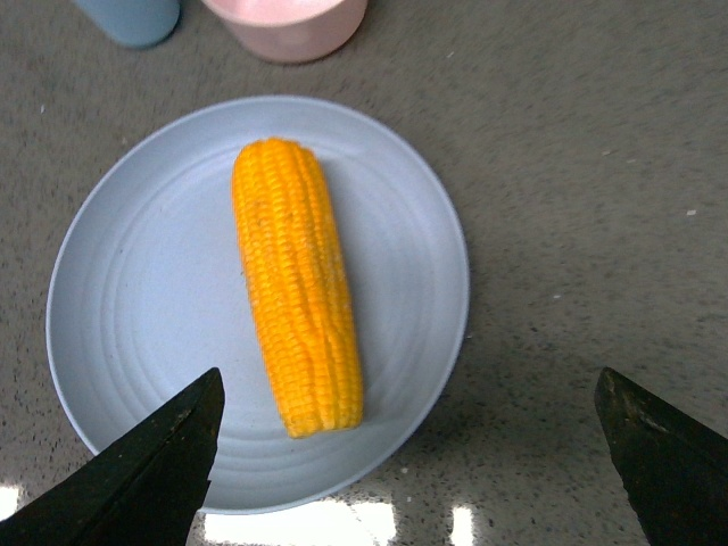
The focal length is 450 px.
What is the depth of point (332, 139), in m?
0.266
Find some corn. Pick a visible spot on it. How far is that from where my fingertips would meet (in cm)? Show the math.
Where the fingertips would meet: at (400, 380), depth ≈ 10.0 cm
Corn: at (298, 284), depth ≈ 20.7 cm
Ahead = object depth - fingertip depth = 20.7 - 10.0 = 10.7 cm
Right of the fingertips ≈ -3.8 cm
Down from the fingertips ≈ -2.0 cm
Total distance = √(ahead² + right² + down²) = √(10.7² + (-3.8)² + (-2.0)²) = 11.5 cm
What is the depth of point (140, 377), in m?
0.244
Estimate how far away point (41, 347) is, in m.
0.265
